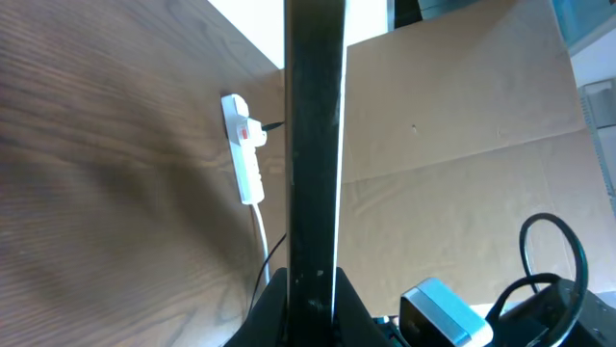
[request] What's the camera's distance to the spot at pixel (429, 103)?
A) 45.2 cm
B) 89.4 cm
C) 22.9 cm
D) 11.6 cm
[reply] B
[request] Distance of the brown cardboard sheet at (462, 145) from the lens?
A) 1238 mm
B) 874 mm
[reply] B
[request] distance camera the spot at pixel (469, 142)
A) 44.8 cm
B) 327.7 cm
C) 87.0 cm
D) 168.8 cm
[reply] C
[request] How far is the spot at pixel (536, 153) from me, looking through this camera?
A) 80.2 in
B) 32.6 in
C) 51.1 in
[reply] B
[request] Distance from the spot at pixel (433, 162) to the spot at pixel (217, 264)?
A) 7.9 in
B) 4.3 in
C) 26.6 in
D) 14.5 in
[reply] C
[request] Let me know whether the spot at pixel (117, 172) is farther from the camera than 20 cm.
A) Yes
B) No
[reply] A
